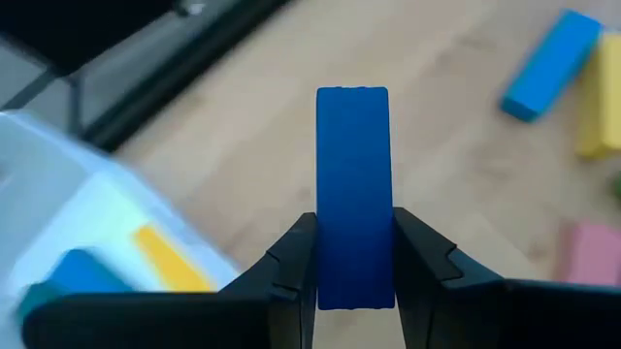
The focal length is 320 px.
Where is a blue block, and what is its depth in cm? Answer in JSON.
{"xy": [354, 185], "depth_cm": 9.6}
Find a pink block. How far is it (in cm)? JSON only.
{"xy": [594, 269], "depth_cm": 17.5}
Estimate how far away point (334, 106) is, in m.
0.101
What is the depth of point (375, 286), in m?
0.090
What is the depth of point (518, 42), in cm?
22.1
